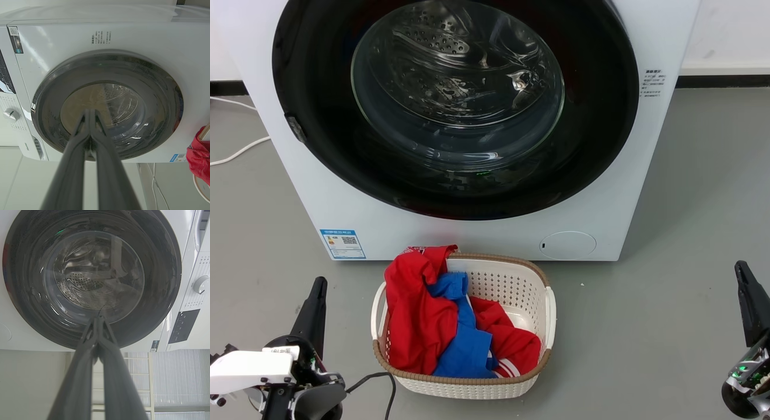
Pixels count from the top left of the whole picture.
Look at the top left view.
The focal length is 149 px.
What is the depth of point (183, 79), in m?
0.432
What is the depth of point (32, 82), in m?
0.450
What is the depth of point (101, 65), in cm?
36.4
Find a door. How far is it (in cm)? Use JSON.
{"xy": [167, 97], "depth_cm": 42.2}
